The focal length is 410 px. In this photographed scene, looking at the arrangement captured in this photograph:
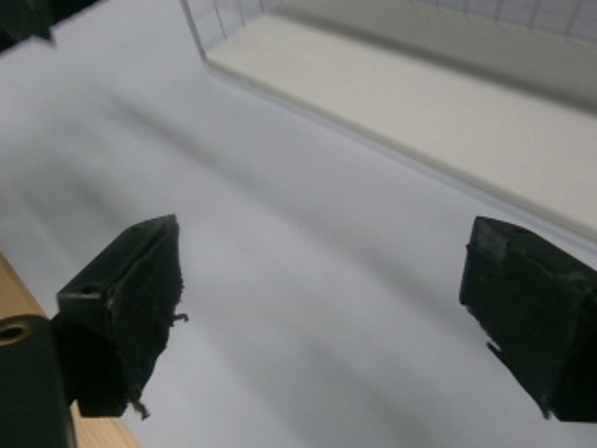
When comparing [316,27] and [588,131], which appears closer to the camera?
[588,131]

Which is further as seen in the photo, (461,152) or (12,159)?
(12,159)

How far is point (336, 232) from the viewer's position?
245mm

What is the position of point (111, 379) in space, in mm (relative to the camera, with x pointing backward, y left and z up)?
(-67, 32, -27)

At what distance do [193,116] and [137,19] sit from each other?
0.20 meters

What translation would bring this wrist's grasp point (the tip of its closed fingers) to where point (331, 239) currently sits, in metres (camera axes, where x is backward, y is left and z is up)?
(-0.130, -0.015, -0.003)

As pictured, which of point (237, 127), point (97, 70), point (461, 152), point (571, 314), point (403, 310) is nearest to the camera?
point (571, 314)

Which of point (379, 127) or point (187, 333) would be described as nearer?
point (187, 333)

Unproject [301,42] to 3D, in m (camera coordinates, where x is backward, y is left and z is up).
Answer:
(-0.345, -0.002, 0.155)

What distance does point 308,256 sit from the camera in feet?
0.78

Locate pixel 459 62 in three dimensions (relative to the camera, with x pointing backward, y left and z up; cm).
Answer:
(-30.1, -11.8, 11.8)

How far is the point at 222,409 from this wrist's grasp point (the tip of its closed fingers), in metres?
0.12

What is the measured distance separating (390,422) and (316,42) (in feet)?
0.95

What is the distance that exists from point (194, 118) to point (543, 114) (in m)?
0.25

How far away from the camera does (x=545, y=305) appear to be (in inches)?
2.95

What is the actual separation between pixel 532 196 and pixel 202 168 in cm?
21.0

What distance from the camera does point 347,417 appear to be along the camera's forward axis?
18.6cm

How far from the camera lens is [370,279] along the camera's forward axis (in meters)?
0.23

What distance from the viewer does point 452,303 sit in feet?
0.69

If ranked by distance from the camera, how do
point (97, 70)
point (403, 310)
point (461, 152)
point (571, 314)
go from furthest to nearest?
point (97, 70), point (461, 152), point (403, 310), point (571, 314)

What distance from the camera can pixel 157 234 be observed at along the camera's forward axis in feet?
0.28

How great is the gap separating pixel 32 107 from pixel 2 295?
7.63 inches

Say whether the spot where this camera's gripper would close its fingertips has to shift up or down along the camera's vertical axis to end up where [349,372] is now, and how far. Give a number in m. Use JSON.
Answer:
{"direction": "down", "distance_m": 0.065}

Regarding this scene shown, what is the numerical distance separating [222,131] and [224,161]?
0.03 m

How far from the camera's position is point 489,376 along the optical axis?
0.19m

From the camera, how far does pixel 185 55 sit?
38.5 centimetres

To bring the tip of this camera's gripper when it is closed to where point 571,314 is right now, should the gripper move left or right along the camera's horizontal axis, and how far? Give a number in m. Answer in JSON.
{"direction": "right", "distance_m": 0.042}
